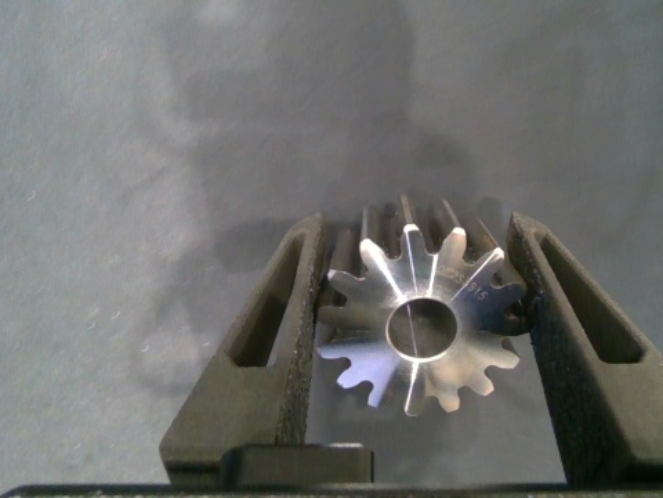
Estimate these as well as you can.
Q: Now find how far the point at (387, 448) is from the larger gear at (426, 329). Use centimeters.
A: The distance is about 8.9 cm.
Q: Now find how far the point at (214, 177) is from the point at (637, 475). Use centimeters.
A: The distance is about 11.4 cm.
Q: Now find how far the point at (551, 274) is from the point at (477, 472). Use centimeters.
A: The distance is about 13.2 cm.
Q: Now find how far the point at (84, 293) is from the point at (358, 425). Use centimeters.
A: The distance is about 10.2 cm.
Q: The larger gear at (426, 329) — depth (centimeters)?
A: Approximately 10.7 cm.
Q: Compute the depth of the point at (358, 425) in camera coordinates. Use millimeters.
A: It's roughly 168 mm from the lens.
